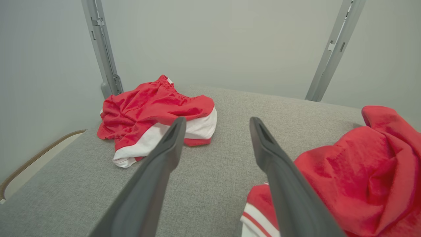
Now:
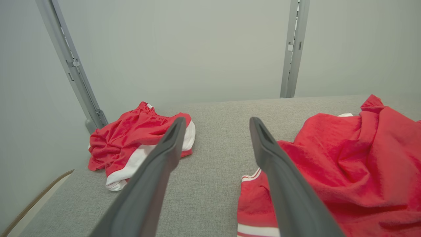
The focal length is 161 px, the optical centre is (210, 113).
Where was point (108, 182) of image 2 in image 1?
[115, 157]
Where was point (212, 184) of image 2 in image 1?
[230, 184]
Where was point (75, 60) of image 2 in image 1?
[100, 19]
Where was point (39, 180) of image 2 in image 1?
[48, 134]
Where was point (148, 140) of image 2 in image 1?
[165, 119]
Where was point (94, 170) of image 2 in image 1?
[103, 138]
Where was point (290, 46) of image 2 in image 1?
[332, 45]
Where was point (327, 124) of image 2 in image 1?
[376, 144]
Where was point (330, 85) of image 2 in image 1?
[364, 97]
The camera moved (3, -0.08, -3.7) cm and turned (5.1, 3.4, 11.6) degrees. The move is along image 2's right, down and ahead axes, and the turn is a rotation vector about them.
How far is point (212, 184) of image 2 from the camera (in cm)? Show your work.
Match in image 1: (230, 184)
Lens distortion: small
Corrected for the turn = (230, 184) rotated by (-5.1, -3.4, -11.6) degrees = (237, 196)
Disparity in x = 237 - 212 = 25 px
Pixels from centre = 237 - 210 = 27 px
Depth = (focal length × move right - pixels from centre × move ahead) / disparity = (161 × 3 - 27 × (-3.7)) / 25 = (483 - (-99.9)) / 25 = 582.9 / 25 = 23.3 cm
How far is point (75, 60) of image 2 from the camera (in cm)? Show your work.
Match in image 1: (100, 19)
Lens distortion: too large to triangulate
Depth by eye ≈ 70.2 cm
